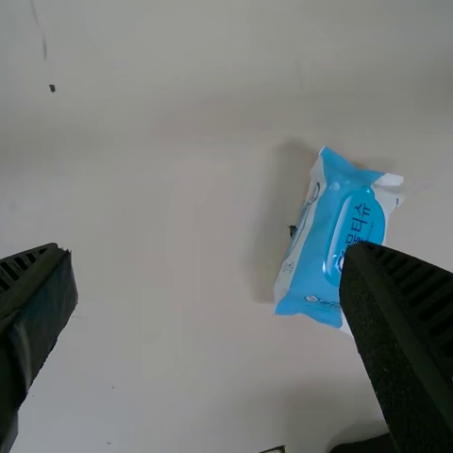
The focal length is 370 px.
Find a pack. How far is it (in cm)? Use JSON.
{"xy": [337, 237], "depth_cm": 28.9}
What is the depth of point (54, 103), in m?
0.314
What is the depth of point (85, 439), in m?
0.286
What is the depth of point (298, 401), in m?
0.322
